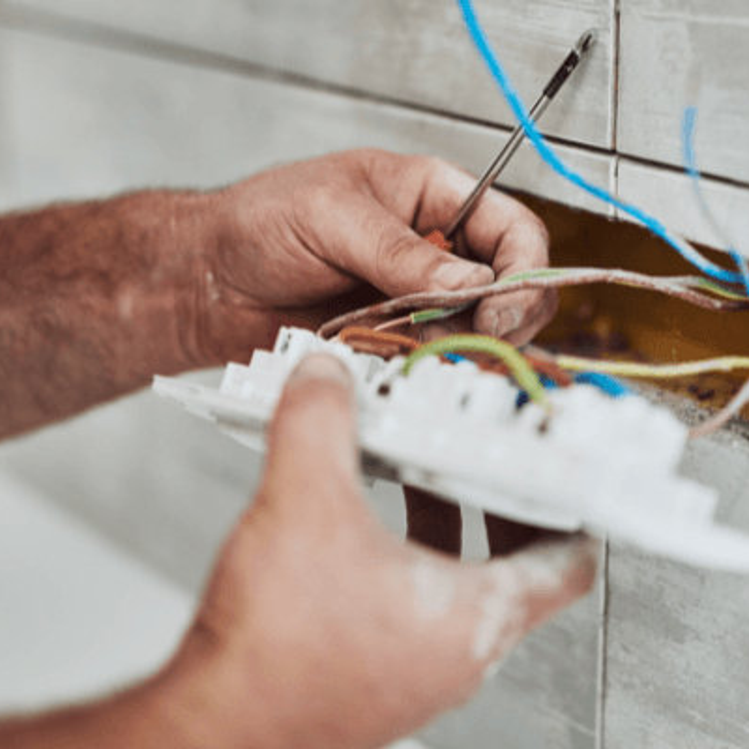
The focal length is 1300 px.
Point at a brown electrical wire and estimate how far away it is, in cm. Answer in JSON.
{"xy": [530, 283], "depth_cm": 36.1}
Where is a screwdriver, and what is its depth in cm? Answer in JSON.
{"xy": [514, 143], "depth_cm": 39.3}
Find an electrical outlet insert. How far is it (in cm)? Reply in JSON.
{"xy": [502, 446], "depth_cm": 28.7}
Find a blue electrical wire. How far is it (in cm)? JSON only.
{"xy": [712, 216], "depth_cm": 36.4}
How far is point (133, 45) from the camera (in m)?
0.543
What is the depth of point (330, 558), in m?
0.288
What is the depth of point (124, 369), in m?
0.506
